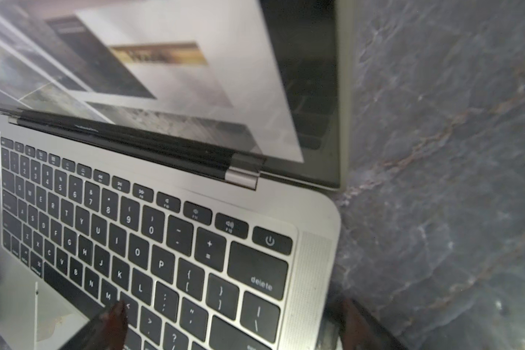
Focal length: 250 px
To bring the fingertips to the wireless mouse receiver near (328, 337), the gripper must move 3.9 cm right, 1.1 cm down and 0.0 cm forward.
